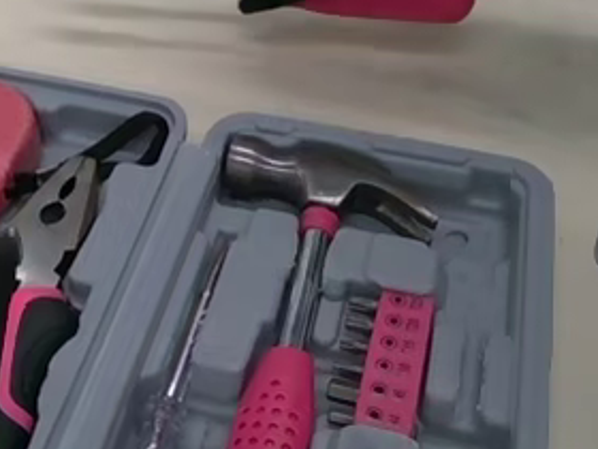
Need depth of pixel [357, 368] from the camera. Use cm. Tell me briefly.
Answer:
I'd say 24.2 cm.
How far from pixel [445, 127] is pixel [276, 193]? Use cm. Tell me briefly.
Answer:
About 7.5 cm apart.
What is the distance between the camera and pixel [101, 165]? Use cm. Tell me briefly.
Answer:
Estimated at 29.0 cm.
For this image, determine the depth of pixel [146, 355]. Use cm. Tell me briefly.
Answer:
Pixel [146, 355] sits about 24.0 cm away.
From where this photo was taken, how far away is pixel [276, 193]? Use cm. Tell me briefly.
Answer:
That's 28.6 cm.
Where along the depth axis is pixel [366, 165], counting from the camera? Use cm. Tell me briefly.
Answer:
28.4 cm or so.
